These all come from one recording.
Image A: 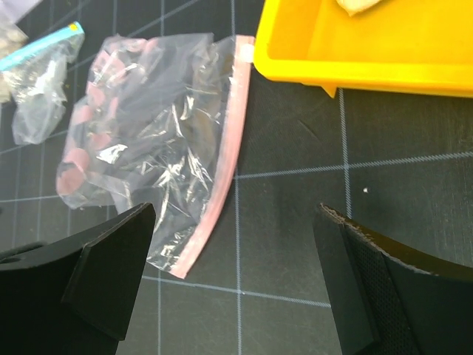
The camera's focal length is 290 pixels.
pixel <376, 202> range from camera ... 21.4 centimeters
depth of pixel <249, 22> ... 29.2 centimeters
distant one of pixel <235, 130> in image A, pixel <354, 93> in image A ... pixel <235, 130> in image A
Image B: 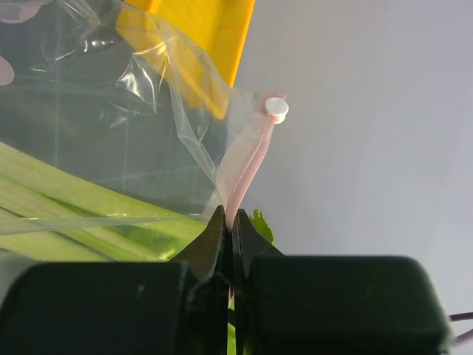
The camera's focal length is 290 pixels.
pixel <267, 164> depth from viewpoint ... 73.5 centimeters
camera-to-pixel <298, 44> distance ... 68.2 centimeters
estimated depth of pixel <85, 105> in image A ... 32.7 centimeters
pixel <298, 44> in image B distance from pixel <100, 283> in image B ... 74.6 centimeters
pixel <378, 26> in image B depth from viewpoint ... 62.1 centimeters
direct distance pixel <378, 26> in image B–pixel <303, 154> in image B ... 31.8 centimeters
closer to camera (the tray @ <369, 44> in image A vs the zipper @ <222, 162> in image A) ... the tray
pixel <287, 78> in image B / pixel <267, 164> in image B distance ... 21.4 centimeters
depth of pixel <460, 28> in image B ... 57.2 centimeters
